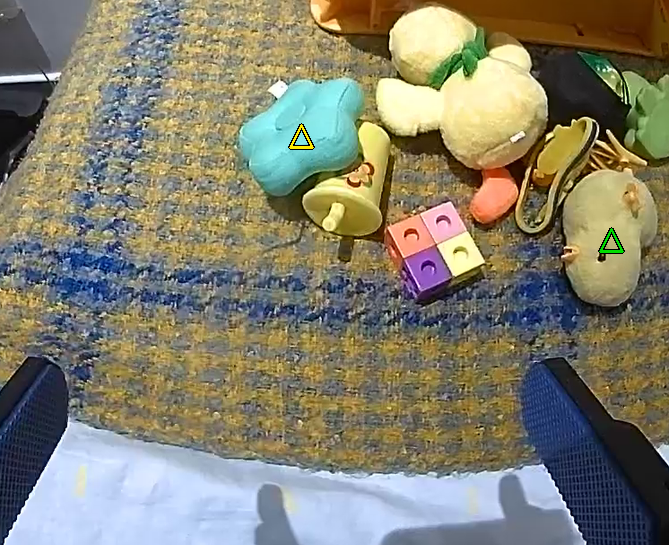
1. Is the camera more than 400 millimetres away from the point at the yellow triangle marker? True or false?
False.
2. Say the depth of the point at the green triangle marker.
Roughly 254 millimetres.
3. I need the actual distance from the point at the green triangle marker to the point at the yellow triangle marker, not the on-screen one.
Roughly 168 millimetres.
